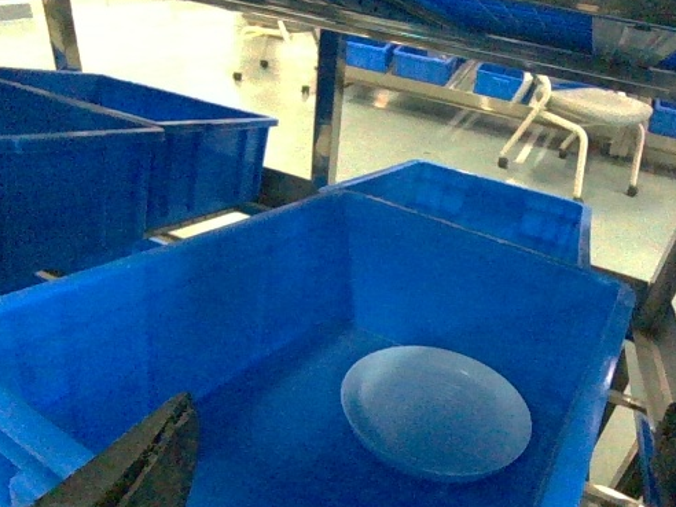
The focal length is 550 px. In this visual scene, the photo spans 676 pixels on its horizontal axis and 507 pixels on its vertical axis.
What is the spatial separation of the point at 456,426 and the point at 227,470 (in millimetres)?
213

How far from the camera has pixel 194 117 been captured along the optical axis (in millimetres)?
1187

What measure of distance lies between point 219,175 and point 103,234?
0.293 m

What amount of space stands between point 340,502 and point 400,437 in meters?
0.091

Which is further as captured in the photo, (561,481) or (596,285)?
(596,285)

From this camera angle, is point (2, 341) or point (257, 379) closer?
point (2, 341)

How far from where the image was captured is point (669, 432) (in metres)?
0.091

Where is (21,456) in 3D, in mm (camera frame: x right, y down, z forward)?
(-140, 91, 248)

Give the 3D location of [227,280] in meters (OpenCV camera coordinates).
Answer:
(-0.095, 0.024, 0.483)

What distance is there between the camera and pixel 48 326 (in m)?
0.346

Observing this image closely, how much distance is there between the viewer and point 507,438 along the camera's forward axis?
1.593ft

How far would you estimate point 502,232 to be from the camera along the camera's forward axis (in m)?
0.989

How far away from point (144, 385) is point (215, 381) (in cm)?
9.1

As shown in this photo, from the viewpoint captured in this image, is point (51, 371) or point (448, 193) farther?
point (448, 193)

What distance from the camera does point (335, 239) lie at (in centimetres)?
62.7

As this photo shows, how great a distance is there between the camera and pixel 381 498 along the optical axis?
43.0cm

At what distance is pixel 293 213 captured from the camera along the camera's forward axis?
54.4 centimetres

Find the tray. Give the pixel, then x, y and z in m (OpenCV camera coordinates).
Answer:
(434,411), at (0.095, 0.155, 0.526)
